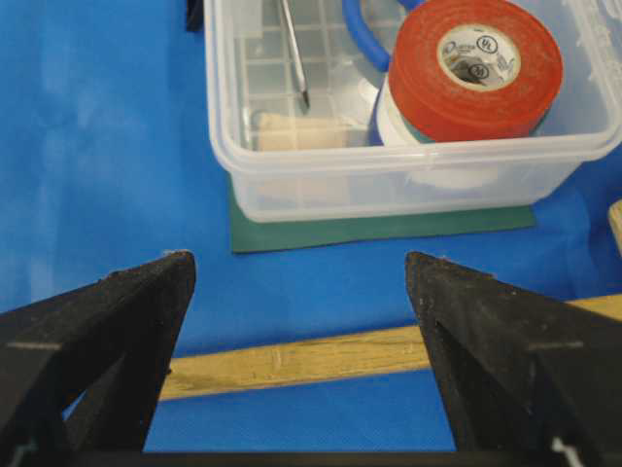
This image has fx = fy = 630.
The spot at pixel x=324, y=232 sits 33.1 centimeters from the camera.
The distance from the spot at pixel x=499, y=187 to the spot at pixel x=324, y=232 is 9.1 centimeters.
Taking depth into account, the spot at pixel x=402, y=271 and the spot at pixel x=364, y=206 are 3.9 centimeters apart.
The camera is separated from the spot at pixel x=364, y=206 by 31.9 centimeters.
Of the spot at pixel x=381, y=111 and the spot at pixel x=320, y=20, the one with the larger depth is the spot at pixel x=320, y=20.
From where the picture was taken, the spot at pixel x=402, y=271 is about 32.5 centimeters away.
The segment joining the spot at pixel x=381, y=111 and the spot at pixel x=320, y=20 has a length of 10.3 centimeters.
